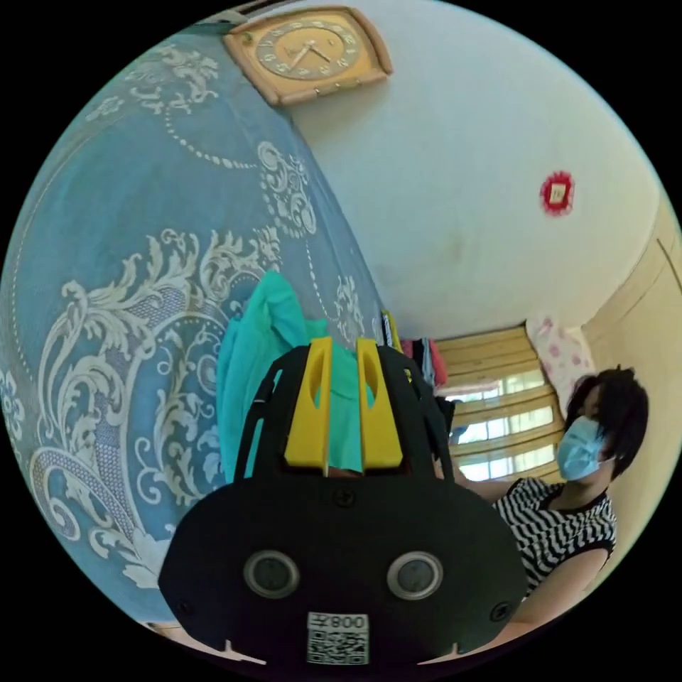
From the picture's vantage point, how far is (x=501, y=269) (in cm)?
115.6

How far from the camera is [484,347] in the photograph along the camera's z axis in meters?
2.014

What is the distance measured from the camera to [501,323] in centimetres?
190.9

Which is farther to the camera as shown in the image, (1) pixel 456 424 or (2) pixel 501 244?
(1) pixel 456 424

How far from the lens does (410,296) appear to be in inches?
60.66

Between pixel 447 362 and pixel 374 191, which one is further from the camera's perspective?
pixel 447 362

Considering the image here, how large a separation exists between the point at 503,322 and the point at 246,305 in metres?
2.584

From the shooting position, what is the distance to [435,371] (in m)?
1.693

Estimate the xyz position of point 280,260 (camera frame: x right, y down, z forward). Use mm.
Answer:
(-123, -166, 356)

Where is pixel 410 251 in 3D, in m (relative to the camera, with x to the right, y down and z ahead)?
(0.412, -0.578, 1.111)

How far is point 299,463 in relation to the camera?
61 millimetres

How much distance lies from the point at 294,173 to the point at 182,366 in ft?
1.894

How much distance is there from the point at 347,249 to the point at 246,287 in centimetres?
66.7

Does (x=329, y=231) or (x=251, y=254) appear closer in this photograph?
(x=251, y=254)

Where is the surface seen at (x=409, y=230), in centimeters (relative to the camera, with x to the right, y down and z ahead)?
(36.3, -63.9, 96.6)

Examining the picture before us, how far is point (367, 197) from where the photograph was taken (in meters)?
0.791

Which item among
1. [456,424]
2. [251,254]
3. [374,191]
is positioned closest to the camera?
[251,254]

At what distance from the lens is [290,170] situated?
41.3 cm

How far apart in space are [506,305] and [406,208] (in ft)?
5.031

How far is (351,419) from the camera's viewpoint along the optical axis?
1.642ft

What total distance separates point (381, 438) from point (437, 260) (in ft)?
4.540

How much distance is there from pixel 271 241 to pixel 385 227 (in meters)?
0.847

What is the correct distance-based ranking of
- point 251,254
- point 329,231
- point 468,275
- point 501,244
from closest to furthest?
point 251,254 < point 329,231 < point 501,244 < point 468,275
